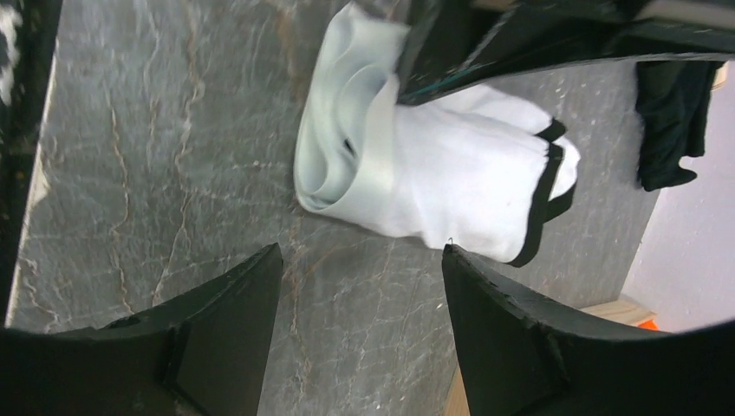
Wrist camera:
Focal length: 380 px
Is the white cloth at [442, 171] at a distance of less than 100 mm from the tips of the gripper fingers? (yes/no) Yes.
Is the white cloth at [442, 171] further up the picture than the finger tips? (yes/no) Yes.
